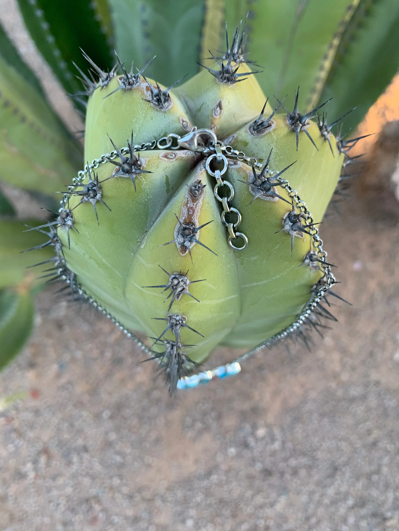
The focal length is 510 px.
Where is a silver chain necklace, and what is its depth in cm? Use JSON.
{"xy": [217, 156], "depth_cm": 17.8}
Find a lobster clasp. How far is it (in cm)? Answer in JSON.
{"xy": [197, 139], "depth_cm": 18.3}
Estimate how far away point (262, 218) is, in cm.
18.1
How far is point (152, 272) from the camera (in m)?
0.18
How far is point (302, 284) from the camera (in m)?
0.20
